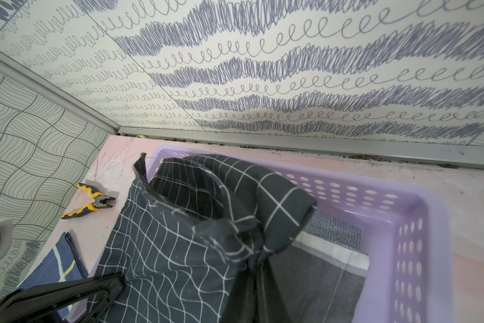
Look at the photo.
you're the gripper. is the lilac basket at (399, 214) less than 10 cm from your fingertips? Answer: No
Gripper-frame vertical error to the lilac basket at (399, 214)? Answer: Down: 3.3 cm
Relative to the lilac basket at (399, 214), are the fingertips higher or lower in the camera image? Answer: Lower
